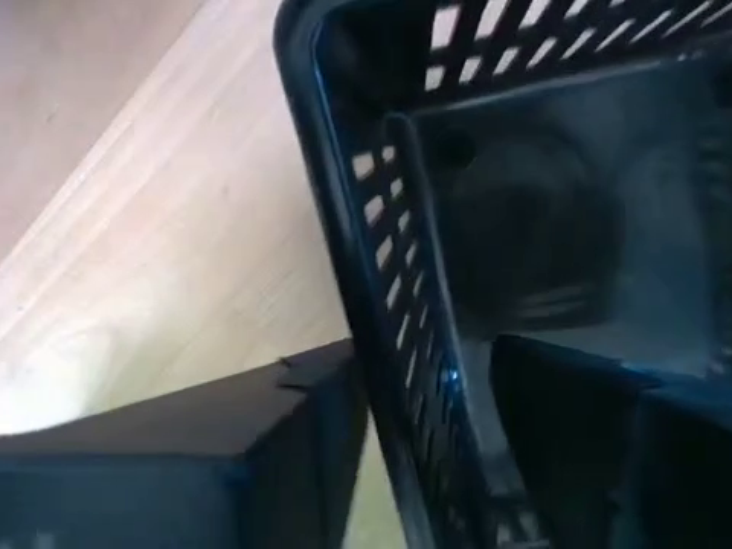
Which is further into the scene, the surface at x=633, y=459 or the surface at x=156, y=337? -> surface at x=156, y=337
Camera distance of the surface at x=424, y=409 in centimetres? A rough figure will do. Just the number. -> 9
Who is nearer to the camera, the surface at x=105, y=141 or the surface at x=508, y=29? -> surface at x=508, y=29
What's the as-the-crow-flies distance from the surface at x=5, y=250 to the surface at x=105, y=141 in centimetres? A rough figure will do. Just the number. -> 4
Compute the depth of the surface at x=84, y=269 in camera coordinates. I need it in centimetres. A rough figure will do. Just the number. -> 12
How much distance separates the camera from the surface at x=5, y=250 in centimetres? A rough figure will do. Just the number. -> 12
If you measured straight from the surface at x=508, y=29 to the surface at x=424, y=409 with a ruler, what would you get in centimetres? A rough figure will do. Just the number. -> 7
